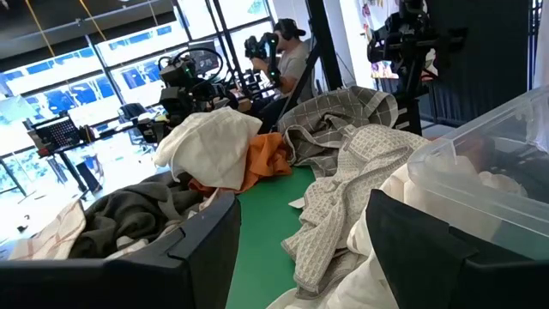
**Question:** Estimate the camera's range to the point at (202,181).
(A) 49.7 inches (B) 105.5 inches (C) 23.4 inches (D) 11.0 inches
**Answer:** (C)

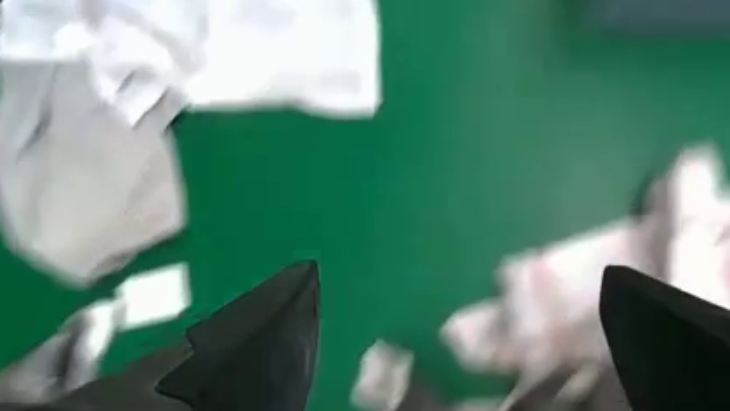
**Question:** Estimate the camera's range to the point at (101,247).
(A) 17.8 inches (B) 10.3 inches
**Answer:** (A)

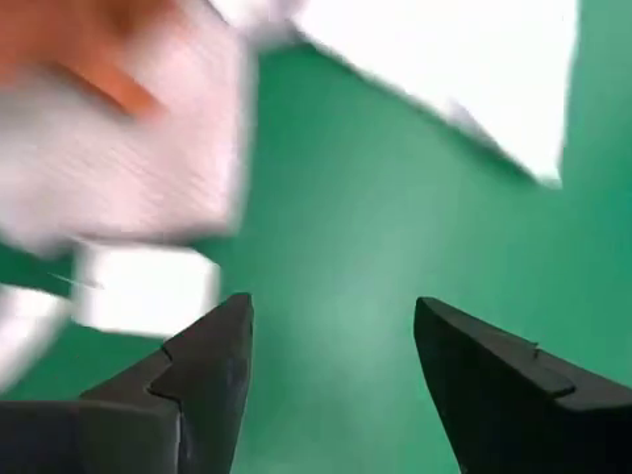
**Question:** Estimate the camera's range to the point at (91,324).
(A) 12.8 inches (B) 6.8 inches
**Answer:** (B)

